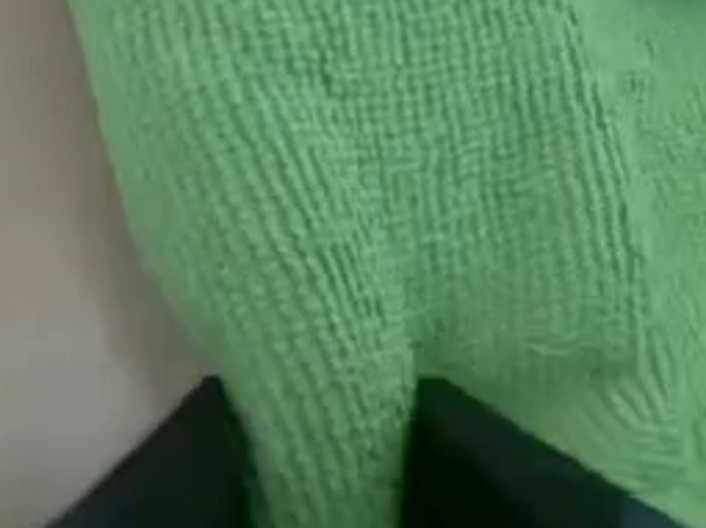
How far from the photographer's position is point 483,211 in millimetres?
119

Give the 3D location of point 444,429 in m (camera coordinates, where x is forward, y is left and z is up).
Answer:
(0.092, -0.009, -0.017)

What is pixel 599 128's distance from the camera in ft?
0.413

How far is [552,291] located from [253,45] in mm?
49

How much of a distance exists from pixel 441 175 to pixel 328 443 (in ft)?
0.131

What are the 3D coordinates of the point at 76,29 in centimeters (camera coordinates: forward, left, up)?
(10.9, 3.5, 2.9)

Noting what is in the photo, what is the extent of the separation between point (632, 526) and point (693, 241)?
0.081m

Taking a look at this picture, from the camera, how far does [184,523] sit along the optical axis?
0.069m

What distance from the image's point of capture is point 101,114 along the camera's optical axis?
0.107m

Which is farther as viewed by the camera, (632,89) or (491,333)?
(632,89)

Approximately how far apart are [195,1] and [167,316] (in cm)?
3.8

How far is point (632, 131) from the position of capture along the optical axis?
0.487ft

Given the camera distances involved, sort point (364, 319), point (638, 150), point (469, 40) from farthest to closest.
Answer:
1. point (638, 150)
2. point (469, 40)
3. point (364, 319)

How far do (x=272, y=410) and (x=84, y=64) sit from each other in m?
0.049

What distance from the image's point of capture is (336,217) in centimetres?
10.4

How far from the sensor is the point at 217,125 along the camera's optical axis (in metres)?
0.103

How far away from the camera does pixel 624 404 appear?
12.1 centimetres

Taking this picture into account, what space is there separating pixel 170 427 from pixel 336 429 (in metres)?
0.018

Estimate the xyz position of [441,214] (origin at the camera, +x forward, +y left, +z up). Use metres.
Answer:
(0.117, -0.011, 0.006)

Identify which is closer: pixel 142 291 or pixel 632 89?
pixel 142 291

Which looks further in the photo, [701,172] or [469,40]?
[701,172]

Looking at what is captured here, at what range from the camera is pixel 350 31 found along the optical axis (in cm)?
11.5

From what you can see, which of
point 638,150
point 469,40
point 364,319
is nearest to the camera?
point 364,319
